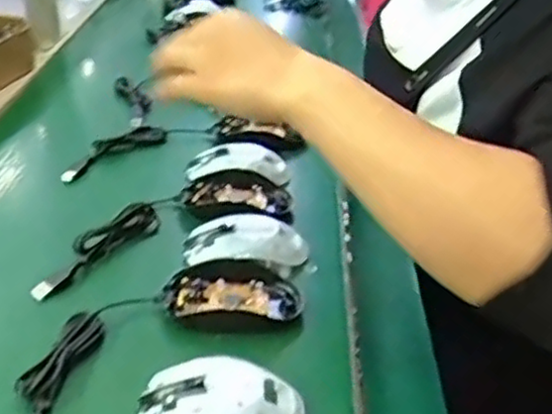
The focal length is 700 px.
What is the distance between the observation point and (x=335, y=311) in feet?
1.812

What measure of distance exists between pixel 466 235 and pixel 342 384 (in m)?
0.137

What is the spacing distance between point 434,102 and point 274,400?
358 mm

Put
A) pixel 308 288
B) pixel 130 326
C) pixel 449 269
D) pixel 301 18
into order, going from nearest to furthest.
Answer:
pixel 449 269, pixel 130 326, pixel 308 288, pixel 301 18

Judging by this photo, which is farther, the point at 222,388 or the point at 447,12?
the point at 447,12

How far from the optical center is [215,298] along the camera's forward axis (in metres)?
0.545

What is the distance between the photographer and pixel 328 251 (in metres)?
0.634

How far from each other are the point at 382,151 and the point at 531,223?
0.333ft

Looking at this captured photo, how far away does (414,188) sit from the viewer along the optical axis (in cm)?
44.6

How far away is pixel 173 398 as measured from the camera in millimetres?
442

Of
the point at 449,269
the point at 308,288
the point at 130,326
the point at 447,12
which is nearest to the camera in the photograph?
the point at 449,269

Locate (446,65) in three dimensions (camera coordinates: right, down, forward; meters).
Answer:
(0.160, -0.133, 0.665)

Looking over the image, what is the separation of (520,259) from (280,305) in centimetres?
18.5

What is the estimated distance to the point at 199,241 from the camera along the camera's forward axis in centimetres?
59.4

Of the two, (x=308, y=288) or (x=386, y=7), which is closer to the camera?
(x=308, y=288)

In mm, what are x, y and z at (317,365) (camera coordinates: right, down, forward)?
(29, 111, 503)

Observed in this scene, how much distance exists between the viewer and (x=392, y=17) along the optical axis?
76.9 centimetres

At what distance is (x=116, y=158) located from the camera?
75.5 centimetres

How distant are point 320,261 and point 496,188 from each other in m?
0.239

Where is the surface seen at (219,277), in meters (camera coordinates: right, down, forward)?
(-0.045, 0.056, 0.556)

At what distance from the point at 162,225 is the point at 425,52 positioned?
306 millimetres

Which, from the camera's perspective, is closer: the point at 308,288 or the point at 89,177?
the point at 308,288

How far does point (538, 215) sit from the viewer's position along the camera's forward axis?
1.339ft
